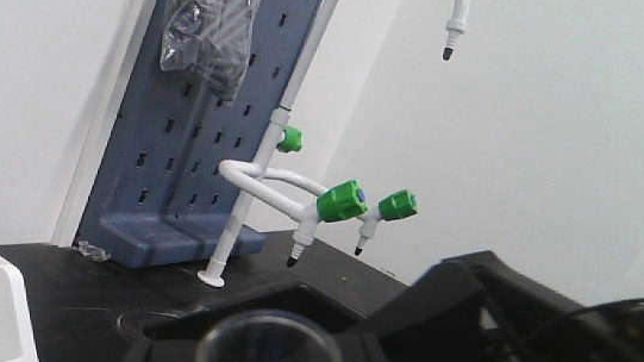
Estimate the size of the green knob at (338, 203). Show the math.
True size ≈ 5.6 cm
Opposite edges: (318, 212), (363, 194)
Apparent size = √((363 - 318)² + (212 - 194)²) = 48 px
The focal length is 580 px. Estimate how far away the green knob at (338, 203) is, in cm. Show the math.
Distance from the camera = focal length × true size / apparent size = 580 × 5.6 / 48 = 67.7 cm
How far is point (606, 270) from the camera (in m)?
1.240
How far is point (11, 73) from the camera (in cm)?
62.5
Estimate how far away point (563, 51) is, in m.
1.243
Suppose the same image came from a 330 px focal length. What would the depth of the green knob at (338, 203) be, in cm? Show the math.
Distance from the camera = focal length × true size / apparent size = 330 × 5.6 / 48 = 38.5 cm
